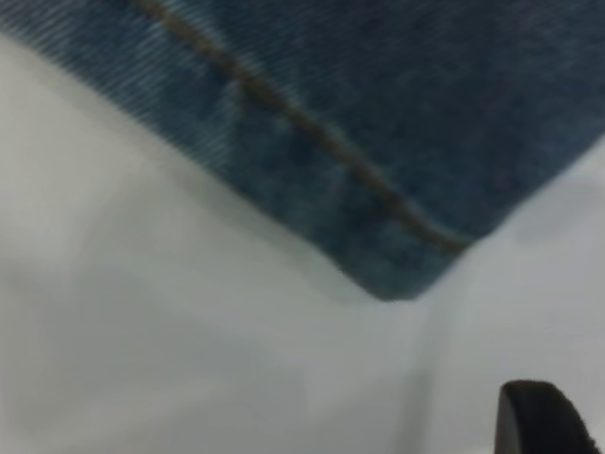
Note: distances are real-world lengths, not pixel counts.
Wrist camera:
straight-line distance the spot at (186,446) to the spot at (285,409) ... 0.02m
depth of the spot at (285,409) ... 0.17m
the spot at (485,109) depth from viewpoint ... 0.15m
